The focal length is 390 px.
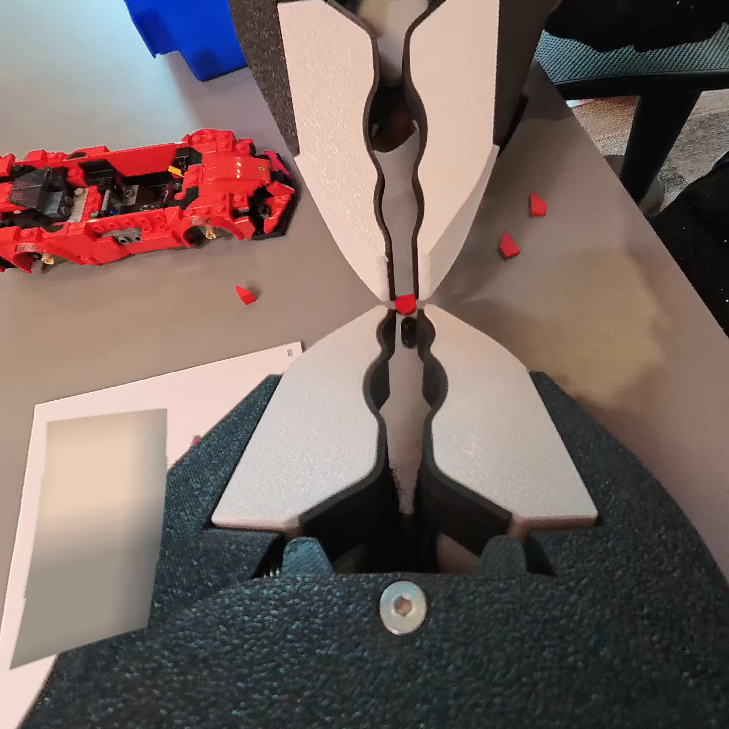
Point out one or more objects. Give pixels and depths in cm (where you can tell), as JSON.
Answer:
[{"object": "chair", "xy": [669, 57]}, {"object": "instruction booklet", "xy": [150, 389], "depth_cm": 20.0}, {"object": "part-built red car", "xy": [115, 198], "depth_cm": 23.8}, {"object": "grey table", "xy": [90, 324], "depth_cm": 22.0}]

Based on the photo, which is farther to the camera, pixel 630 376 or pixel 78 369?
pixel 78 369

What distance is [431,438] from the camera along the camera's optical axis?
79 millimetres

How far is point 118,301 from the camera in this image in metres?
0.22

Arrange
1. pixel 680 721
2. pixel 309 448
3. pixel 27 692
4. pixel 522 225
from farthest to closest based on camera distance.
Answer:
1. pixel 522 225
2. pixel 27 692
3. pixel 309 448
4. pixel 680 721

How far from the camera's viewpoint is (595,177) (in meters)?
0.21

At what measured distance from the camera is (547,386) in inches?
3.42

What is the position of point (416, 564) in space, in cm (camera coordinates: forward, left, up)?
(15.5, -2.1, -7.6)

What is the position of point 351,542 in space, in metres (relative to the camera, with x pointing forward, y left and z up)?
(0.077, 0.002, -0.033)

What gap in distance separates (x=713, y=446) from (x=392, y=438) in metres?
0.13

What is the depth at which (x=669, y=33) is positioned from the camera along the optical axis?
0.728ft

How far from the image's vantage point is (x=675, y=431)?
0.15 metres

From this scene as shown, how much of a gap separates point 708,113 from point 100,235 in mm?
1632

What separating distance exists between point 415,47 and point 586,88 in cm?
28.4

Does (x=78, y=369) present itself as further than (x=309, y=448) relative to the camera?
Yes

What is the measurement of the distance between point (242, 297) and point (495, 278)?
13.0cm

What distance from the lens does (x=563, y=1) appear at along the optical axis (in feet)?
0.64

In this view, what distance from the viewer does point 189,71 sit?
29.6cm
